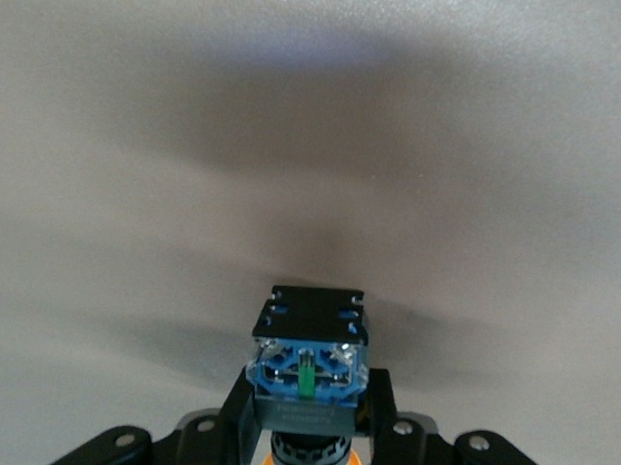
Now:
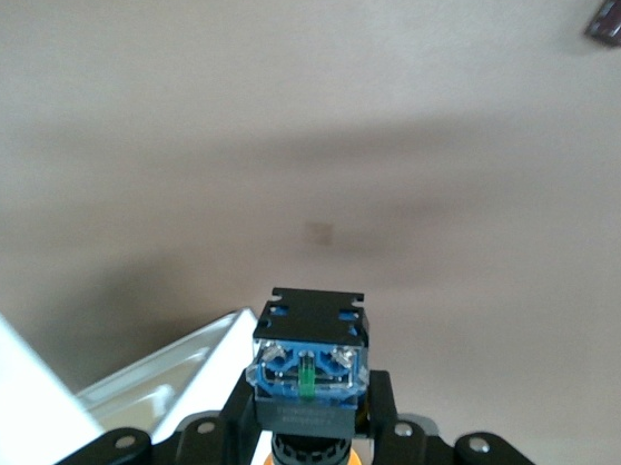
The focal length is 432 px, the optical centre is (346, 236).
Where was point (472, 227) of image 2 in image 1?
[214, 276]
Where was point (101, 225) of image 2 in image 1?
out of view
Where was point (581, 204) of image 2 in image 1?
[498, 316]
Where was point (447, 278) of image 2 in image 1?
[130, 370]
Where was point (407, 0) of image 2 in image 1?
out of view
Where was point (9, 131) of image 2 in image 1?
out of view
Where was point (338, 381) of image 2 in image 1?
moved
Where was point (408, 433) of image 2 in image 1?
on the gripper
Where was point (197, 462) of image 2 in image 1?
on the gripper
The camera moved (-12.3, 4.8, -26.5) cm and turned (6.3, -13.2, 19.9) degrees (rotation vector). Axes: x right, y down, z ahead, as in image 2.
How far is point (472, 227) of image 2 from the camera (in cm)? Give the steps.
In image 1: (214, 276)
Lens distortion: small
Corrected for the turn = (214, 276) rotated by (-6.3, 13.2, -19.9) degrees = (343, 347)
Parallax in x = 343 − 472 = -129 px
Pixels from centre = 343 − 346 = -3 px
Depth = (focal length × move right − pixels from centre × move ahead) / parallax = (432 × (-12.3) − (-3) × (-26.5)) / (-129) = (-5313.6 − 79.5) / (-129) = -5393.1 / (-129) = 41.8 cm
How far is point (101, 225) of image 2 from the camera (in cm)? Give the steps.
In image 1: out of view, so can't triangulate
Depth by eye ≈ 46.5 cm
